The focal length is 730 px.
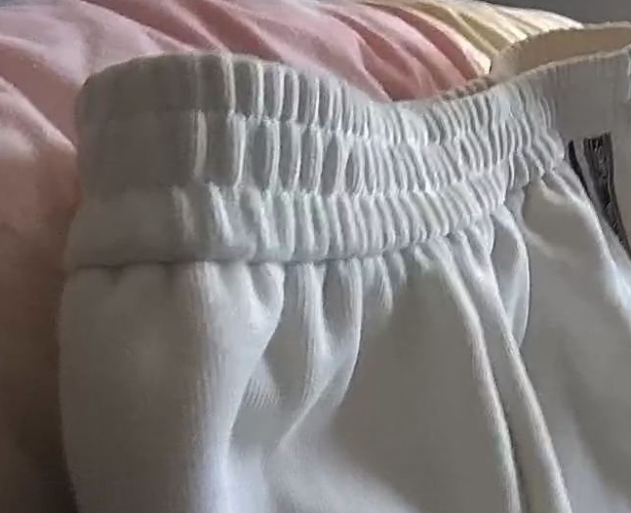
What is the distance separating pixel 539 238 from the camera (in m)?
0.283

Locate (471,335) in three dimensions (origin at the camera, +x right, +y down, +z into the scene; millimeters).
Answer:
(44, 22, 201)

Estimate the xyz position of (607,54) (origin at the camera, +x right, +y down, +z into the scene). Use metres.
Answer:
(0.143, -0.104, 0.334)

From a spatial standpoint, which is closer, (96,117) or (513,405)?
(96,117)

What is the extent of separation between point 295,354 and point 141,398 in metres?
0.042

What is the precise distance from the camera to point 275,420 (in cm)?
16.1

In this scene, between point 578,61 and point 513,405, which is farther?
point 578,61

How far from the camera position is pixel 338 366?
174mm

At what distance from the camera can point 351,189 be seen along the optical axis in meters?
0.179

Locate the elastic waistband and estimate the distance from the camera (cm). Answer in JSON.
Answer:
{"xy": [324, 160], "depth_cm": 17.1}

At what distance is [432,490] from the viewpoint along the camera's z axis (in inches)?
7.56

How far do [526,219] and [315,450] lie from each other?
151mm

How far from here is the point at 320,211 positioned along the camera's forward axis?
16.8 cm

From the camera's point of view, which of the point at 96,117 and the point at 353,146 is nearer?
the point at 96,117

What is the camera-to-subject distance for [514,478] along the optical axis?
0.208m

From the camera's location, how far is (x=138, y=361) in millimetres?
131

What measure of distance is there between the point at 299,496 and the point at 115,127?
9.4 cm

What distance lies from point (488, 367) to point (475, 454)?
2.6 centimetres
